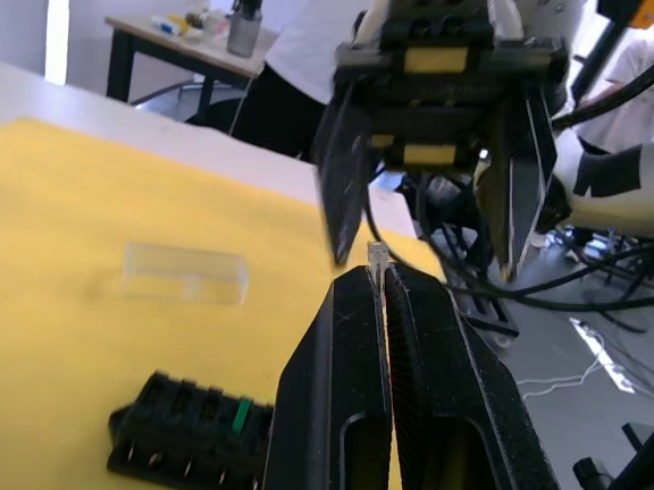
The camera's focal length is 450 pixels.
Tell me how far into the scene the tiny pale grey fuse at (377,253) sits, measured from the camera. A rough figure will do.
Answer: It's about 0.10m away.
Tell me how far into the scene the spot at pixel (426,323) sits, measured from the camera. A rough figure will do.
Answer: It's about 0.07m away.
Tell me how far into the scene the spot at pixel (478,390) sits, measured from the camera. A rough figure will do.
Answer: It's about 0.06m away.
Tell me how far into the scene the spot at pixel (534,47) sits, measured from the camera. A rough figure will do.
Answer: It's about 0.13m away.
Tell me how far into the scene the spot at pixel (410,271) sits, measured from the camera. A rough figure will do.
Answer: It's about 0.08m away.
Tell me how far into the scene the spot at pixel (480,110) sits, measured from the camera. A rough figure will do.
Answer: It's about 0.15m away.
